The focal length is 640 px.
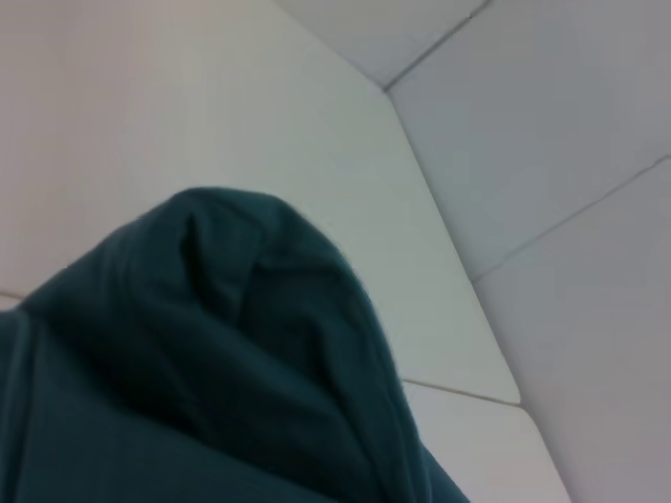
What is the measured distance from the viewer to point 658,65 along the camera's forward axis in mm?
820

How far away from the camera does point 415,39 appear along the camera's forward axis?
1.034 m

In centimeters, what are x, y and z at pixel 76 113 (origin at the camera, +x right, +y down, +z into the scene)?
(-17.8, -10.1, 45.5)

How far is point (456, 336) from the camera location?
0.763 meters

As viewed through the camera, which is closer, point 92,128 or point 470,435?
point 92,128

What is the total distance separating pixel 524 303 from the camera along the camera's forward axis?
866 millimetres

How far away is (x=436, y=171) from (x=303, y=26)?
297mm

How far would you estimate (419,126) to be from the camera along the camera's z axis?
3.437 feet

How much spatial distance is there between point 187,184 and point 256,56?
0.310 m

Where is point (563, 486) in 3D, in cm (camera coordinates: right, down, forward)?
(27.6, 27.2, 76.0)

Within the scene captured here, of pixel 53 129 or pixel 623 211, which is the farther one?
pixel 623 211

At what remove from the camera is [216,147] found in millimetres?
576

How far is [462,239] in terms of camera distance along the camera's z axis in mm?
949

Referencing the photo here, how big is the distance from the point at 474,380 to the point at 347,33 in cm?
56.4

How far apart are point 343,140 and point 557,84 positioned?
0.327m

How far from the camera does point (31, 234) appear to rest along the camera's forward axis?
368mm

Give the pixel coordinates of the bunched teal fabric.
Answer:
[219,346]

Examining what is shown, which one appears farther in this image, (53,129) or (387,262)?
(387,262)
